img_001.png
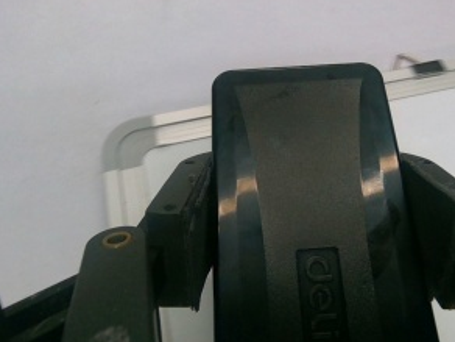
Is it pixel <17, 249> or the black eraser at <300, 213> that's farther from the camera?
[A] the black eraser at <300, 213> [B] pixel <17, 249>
[B] pixel <17, 249>
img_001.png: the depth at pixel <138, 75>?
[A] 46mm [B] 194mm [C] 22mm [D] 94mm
[B] 194mm
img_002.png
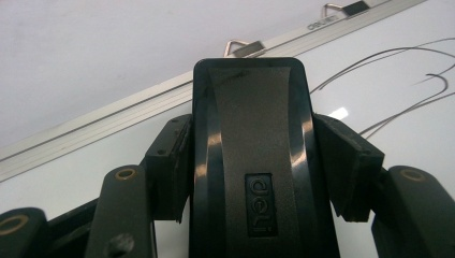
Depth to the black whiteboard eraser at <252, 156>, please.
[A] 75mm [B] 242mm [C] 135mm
[A] 75mm
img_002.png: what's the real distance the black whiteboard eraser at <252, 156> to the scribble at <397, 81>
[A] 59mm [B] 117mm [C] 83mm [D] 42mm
[B] 117mm
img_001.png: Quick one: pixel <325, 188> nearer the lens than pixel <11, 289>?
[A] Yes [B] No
[A] Yes
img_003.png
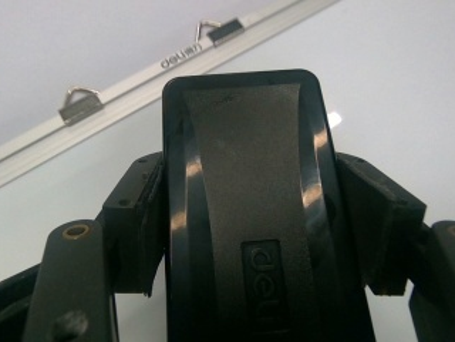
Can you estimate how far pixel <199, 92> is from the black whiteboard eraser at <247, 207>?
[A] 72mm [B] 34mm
[B] 34mm
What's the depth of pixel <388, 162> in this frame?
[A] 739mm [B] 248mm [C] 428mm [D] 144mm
[D] 144mm
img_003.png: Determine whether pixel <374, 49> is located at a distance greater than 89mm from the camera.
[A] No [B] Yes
[B] Yes
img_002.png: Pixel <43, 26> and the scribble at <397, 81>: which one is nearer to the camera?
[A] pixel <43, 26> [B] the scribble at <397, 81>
[B] the scribble at <397, 81>
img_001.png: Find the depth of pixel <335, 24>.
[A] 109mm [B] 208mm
[B] 208mm
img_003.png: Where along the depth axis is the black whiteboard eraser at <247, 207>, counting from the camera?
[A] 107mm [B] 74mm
[B] 74mm
